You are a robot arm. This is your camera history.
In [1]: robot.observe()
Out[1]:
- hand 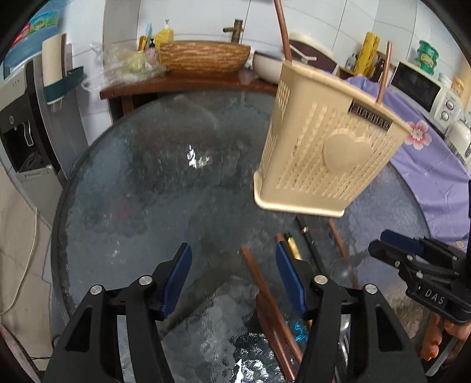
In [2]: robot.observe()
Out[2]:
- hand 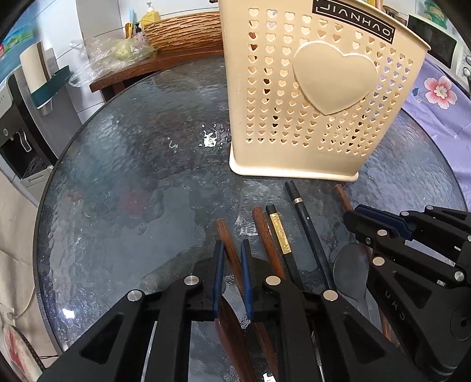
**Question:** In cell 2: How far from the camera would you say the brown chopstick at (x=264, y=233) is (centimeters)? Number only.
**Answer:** 13.0

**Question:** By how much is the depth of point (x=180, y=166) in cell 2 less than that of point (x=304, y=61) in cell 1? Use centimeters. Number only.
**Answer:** 40.3

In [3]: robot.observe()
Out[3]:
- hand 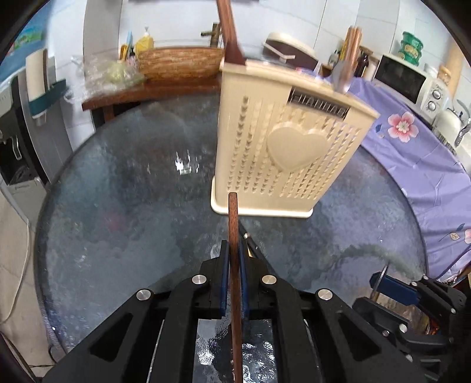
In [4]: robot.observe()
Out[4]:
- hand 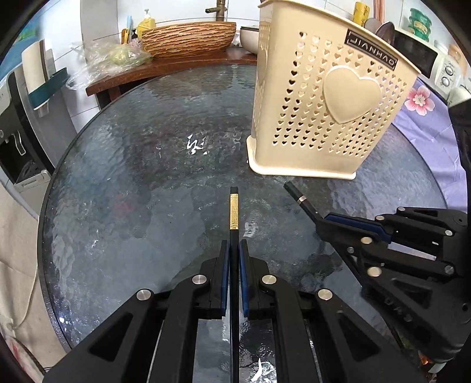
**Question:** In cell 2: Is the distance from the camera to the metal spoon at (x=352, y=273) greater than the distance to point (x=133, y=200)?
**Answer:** nope

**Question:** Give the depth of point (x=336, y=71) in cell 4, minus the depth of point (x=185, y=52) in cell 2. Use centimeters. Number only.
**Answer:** -39.1

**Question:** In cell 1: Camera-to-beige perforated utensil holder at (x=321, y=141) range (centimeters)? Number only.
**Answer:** 13.6

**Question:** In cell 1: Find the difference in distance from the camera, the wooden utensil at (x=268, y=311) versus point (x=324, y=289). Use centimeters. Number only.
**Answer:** 6.5

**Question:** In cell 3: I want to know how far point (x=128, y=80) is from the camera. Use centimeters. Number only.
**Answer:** 48.5

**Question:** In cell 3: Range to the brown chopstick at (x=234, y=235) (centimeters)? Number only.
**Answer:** 12.4

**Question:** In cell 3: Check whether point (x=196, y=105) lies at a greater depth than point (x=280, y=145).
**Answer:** yep

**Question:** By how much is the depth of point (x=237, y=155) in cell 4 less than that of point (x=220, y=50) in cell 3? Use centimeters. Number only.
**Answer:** 32.2

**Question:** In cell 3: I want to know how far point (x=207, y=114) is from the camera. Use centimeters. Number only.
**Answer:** 38.7

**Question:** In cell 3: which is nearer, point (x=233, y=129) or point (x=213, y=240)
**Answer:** point (x=233, y=129)

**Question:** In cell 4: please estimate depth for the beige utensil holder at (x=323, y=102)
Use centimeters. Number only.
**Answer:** 10.9

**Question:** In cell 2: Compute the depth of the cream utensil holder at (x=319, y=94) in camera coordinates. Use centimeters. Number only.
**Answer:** 9.5

